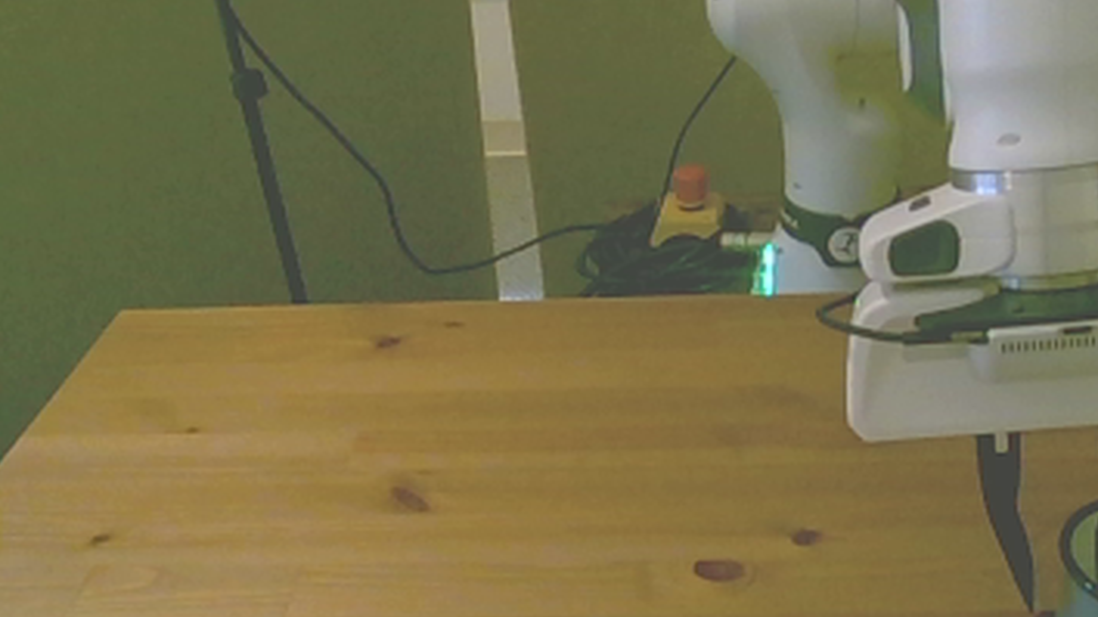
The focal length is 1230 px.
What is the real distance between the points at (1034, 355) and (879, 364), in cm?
7.0
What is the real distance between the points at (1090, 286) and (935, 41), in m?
0.133
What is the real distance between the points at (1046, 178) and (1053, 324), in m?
0.077
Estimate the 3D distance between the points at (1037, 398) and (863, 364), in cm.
8.1
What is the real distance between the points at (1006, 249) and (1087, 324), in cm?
6.1
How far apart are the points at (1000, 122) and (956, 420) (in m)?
0.141
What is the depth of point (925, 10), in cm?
56.3
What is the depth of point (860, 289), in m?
0.567
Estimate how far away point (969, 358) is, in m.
0.568
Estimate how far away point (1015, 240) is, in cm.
52.5
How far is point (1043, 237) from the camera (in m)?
0.520
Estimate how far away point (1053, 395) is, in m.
0.567
